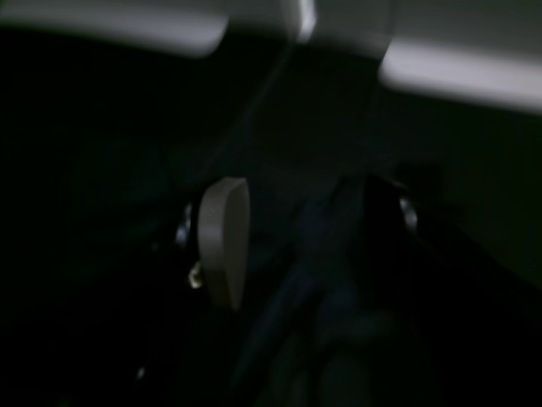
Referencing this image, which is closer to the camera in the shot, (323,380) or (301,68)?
(323,380)

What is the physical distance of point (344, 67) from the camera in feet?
1.15

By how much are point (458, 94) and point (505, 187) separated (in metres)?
0.11

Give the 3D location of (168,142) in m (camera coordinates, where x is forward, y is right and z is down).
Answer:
(0.360, -0.113, -0.068)

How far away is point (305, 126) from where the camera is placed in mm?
335

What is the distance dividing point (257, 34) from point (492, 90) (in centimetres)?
28.1

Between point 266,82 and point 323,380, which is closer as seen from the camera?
point 323,380

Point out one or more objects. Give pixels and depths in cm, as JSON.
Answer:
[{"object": "t-shirt", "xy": [324, 254], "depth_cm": 28.6}]

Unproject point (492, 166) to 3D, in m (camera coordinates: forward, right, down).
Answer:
(0.286, 0.219, -0.037)

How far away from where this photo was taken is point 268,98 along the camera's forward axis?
356 mm

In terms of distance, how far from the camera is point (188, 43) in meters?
0.40

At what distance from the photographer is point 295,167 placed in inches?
12.66

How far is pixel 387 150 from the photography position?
31.0 centimetres

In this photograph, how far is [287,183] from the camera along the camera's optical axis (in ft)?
1.04

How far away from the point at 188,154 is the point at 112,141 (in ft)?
0.31

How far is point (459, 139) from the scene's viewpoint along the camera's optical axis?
30.0 cm

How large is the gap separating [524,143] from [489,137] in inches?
1.31
